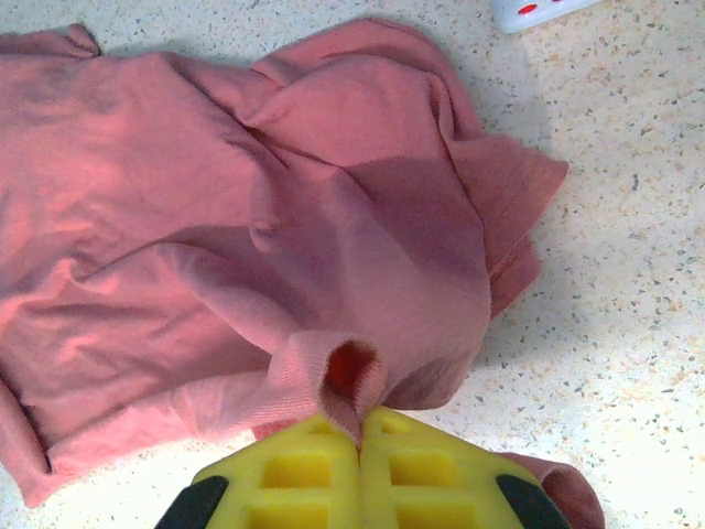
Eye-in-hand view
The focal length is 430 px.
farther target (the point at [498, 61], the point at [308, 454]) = The point at [498, 61].
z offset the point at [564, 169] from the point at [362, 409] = 0.117 meters.
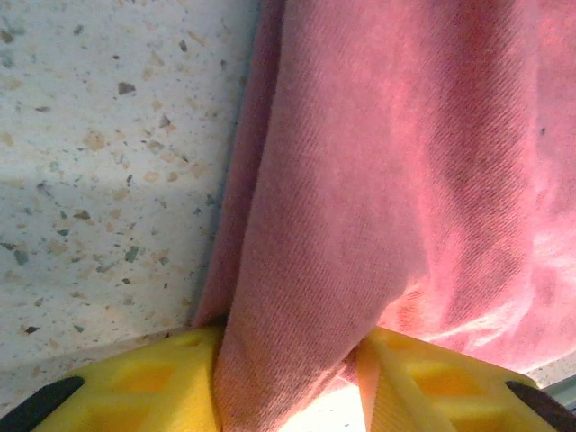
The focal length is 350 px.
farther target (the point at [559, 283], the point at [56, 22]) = The point at [559, 283].
